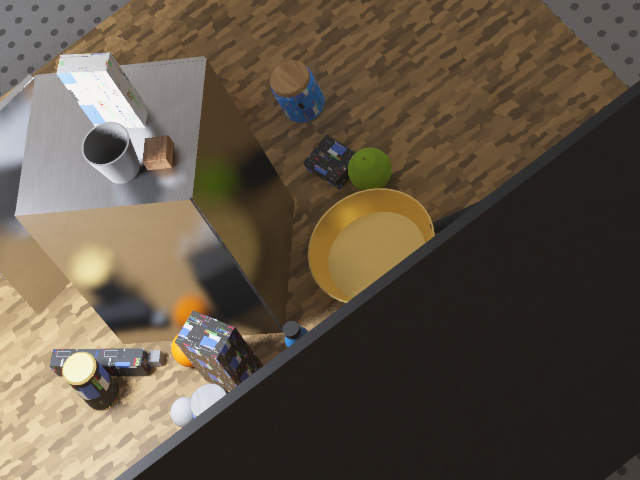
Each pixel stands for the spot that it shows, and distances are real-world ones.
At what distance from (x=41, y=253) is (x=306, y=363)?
0.792m

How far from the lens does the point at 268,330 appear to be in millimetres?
4020

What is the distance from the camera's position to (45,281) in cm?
415.7

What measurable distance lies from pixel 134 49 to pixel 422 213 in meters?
0.778

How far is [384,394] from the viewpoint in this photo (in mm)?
3717

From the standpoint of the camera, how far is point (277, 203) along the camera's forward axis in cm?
404.7

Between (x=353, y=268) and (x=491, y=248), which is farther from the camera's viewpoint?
(x=353, y=268)

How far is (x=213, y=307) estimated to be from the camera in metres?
3.949

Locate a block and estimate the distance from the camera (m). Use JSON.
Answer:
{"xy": [158, 152], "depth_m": 3.626}

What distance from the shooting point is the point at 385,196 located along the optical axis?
4.059 metres

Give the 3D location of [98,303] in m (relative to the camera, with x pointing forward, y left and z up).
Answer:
(3.964, 0.400, -0.115)

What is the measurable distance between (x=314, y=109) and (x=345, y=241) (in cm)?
29.0

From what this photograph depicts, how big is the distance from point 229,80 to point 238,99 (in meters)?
0.052

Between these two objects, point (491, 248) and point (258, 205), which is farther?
point (258, 205)

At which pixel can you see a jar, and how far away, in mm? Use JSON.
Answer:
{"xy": [297, 91], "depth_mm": 4141}

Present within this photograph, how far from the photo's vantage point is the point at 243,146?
3881mm

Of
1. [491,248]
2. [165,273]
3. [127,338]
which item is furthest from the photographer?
[127,338]

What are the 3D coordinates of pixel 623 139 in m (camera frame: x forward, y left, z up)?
(3.588, -0.496, 0.164)

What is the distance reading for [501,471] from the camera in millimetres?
4161
